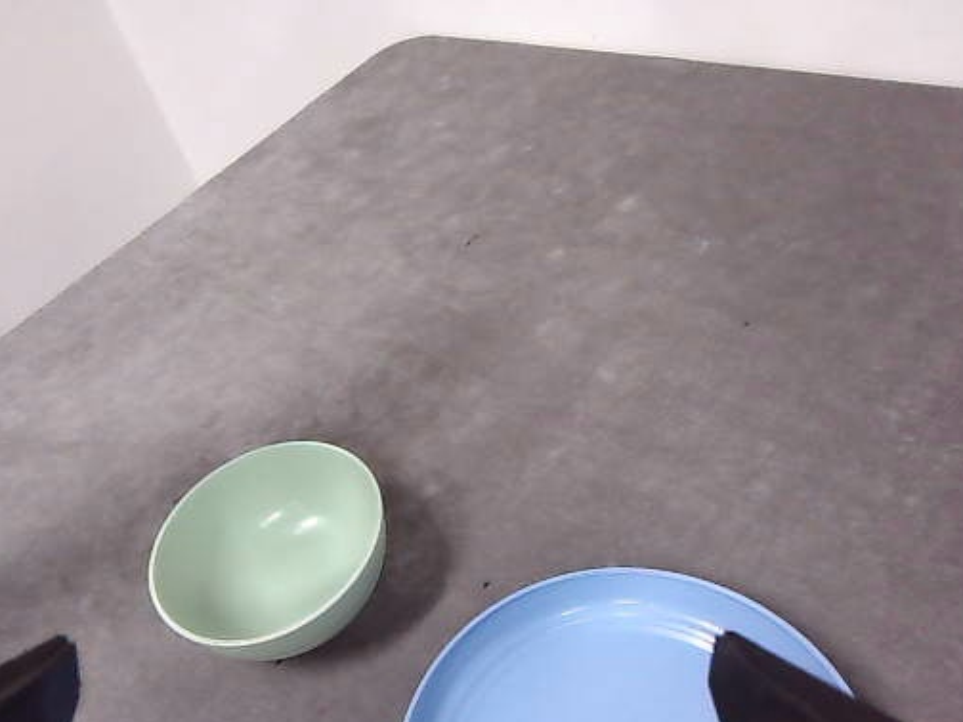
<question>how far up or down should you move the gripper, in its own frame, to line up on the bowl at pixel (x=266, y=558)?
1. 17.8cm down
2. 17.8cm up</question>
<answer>1</answer>
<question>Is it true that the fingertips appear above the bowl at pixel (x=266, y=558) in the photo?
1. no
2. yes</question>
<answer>1</answer>
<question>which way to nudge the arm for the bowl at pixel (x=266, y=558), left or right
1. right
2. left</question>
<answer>2</answer>
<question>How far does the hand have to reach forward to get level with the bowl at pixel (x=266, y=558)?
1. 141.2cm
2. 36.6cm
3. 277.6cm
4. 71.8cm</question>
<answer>2</answer>
